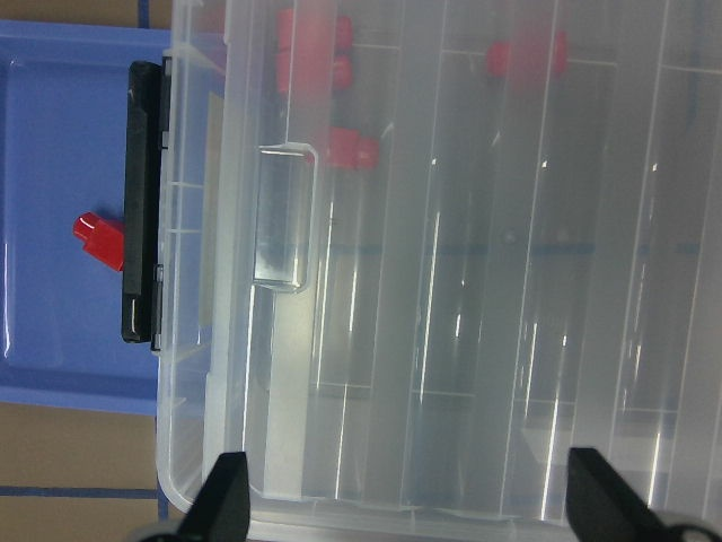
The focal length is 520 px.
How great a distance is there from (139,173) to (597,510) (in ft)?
0.91

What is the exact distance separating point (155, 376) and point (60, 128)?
0.761 feet

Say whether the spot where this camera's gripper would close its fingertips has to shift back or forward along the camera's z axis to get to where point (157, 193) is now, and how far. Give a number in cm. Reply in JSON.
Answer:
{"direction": "forward", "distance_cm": 14.2}

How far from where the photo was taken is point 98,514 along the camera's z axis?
0.49m

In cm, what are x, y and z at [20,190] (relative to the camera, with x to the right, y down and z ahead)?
(-30.3, -7.0, 45.7)

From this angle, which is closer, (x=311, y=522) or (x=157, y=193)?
(x=311, y=522)

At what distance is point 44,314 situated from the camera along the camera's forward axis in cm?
46.6

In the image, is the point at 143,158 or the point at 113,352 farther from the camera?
the point at 113,352

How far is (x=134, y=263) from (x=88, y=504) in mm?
312

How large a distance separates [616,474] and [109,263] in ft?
1.42

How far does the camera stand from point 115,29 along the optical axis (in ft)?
1.36

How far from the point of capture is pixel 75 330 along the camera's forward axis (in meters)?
0.47

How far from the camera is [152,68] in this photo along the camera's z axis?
0.948 feet

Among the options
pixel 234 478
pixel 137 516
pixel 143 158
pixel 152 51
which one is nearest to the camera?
pixel 234 478

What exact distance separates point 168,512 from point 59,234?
0.27 m

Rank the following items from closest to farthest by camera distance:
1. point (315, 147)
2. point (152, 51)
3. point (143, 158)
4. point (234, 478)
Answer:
point (234, 478)
point (315, 147)
point (143, 158)
point (152, 51)

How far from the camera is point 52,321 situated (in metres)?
0.47

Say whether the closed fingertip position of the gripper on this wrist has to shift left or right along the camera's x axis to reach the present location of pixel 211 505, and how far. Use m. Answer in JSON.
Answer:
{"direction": "left", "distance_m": 0.047}

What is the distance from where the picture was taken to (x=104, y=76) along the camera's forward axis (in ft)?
1.46

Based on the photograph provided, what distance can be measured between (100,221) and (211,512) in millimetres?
388

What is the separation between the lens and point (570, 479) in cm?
14.3

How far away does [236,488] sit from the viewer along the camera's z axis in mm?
133

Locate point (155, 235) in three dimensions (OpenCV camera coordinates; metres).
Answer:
(-0.123, -0.020, 0.303)

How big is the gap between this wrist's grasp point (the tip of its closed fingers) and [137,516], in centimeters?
43.1

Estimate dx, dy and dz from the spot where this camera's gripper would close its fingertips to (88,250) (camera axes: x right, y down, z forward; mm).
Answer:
(-249, -76, 285)

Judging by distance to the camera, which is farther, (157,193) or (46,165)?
(46,165)

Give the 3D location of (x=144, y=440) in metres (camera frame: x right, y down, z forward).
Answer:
(-0.202, 0.156, 0.476)
